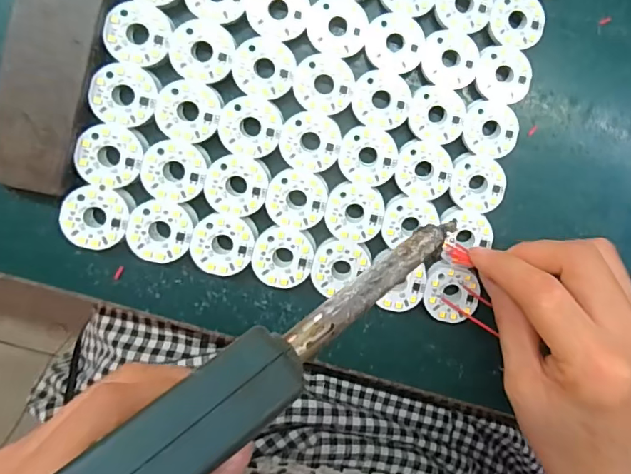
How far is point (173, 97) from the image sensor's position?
26.6 centimetres

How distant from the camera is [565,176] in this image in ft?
0.867

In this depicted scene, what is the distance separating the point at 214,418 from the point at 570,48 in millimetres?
257

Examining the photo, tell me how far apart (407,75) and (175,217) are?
0.140 m

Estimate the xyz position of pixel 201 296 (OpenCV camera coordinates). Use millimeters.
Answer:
(-57, 31, 285)

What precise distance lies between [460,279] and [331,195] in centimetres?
8.4

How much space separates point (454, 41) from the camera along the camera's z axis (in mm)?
253

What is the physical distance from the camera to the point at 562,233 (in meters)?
0.270

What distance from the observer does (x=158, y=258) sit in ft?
0.902

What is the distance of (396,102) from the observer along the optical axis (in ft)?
0.848

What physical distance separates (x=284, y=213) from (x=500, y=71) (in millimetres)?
140

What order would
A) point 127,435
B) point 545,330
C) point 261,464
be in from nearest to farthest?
1. point 127,435
2. point 545,330
3. point 261,464

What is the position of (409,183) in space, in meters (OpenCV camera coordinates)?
(0.051, -0.029, 0.262)

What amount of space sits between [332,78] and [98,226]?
5.46 inches

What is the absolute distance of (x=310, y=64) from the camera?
0.260 metres

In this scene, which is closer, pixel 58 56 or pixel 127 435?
pixel 127 435

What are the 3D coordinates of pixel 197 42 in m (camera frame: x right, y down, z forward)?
(-0.057, -0.098, 0.262)

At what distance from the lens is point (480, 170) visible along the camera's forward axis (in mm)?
259

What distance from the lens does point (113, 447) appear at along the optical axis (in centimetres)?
15.7

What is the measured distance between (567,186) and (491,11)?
108 mm

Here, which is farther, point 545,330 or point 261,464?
point 261,464

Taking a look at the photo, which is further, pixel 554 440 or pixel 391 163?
pixel 391 163

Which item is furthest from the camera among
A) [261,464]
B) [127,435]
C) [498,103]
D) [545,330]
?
[261,464]
